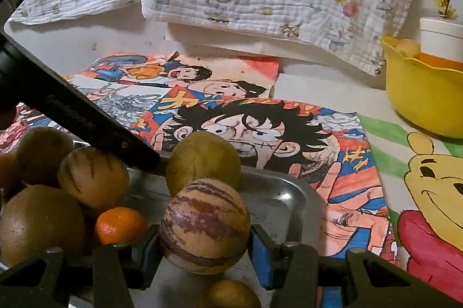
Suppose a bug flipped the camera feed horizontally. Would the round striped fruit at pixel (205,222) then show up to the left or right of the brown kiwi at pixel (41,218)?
left
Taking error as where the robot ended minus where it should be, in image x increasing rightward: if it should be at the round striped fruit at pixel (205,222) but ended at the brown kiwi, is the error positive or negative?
negative
